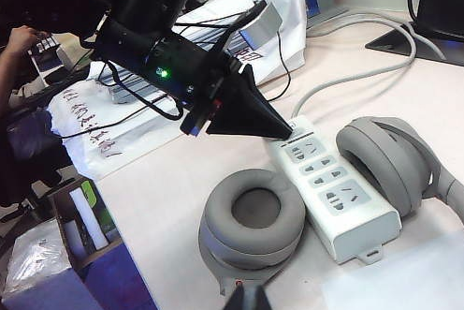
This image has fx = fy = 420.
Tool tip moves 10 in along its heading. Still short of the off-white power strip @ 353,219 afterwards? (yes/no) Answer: no
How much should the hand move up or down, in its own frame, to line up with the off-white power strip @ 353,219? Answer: down by 5.6 in
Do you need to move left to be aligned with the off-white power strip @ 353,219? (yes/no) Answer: no
